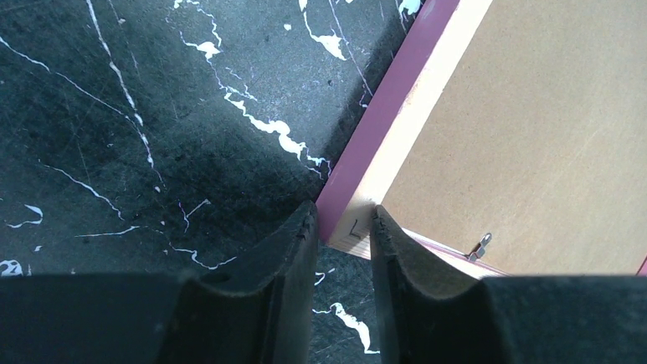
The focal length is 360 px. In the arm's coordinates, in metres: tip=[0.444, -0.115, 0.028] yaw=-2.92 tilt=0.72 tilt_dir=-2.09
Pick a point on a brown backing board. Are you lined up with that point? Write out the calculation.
Brown backing board: pixel (560, 148)
Where the gripper would land, going straight down: (342, 209)
Gap right in the picture ≈ 0.162 m
Gap up in the picture ≈ -0.001 m
Picture right, in the arm's axes = (cos(yaw), sin(yaw)) = (cos(-2.92), sin(-2.92)) = (-0.976, -0.220)
Picture up, in the arm's axes = (-sin(yaw), cos(yaw)) = (0.220, -0.976)
Move = gap right × picture right + gap up × picture up = 0.162 × (-0.976, -0.220) + (-0.001) × (0.220, -0.976) = (-0.158, -0.035) m
Target = tip + move = (0.444, -0.115) + (-0.158, -0.035) = (0.286, -0.150) m
Distance to move = √((-0.158)² + (-0.035)²) = 0.162 m
Lined up (within 0.02 m)? 0.162 ≥ 0.02, so no
